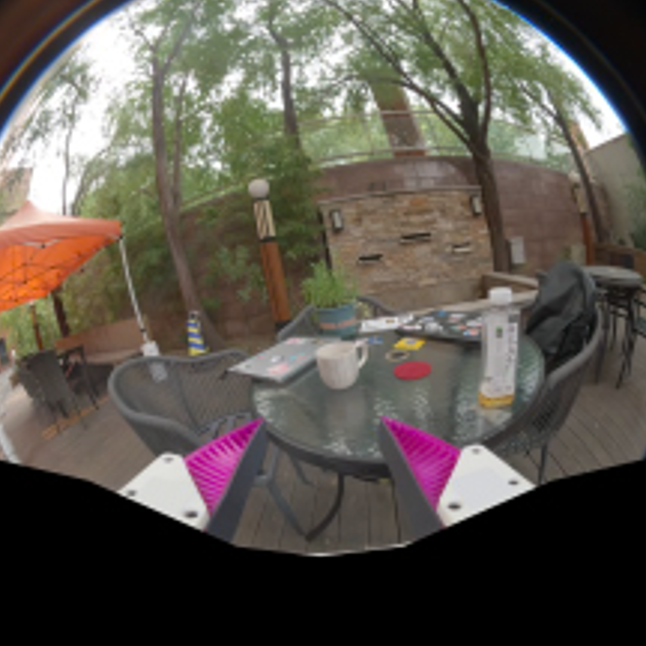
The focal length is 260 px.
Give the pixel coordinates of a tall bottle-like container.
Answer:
(500, 348)

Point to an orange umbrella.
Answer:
[46,261]

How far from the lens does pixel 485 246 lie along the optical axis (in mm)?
3202

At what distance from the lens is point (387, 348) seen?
731mm

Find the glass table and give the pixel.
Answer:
[315,411]

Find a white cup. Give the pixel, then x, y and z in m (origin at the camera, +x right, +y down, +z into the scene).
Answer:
(342,366), at (0.040, 0.089, 0.531)

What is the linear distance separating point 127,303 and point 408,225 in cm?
438.0

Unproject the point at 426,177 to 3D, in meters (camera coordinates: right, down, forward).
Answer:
(1.483, -2.070, 3.109)

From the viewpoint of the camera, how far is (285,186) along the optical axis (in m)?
3.011

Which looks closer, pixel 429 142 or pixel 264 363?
pixel 264 363

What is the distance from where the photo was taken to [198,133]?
2727 millimetres

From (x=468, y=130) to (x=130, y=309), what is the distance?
584.0 cm

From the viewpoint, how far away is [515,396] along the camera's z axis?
1.170 feet

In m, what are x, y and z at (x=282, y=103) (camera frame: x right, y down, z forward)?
(-0.574, -3.136, 2.680)

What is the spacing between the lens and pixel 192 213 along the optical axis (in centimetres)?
306.9

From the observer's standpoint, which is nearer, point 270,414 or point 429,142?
point 270,414

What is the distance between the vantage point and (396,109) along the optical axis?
2.863 metres

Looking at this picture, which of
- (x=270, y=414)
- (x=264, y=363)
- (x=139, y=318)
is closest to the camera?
(x=270, y=414)

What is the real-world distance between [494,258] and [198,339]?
14.493ft

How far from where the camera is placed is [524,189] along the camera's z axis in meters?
2.926

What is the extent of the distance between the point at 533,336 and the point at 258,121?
12.790 ft
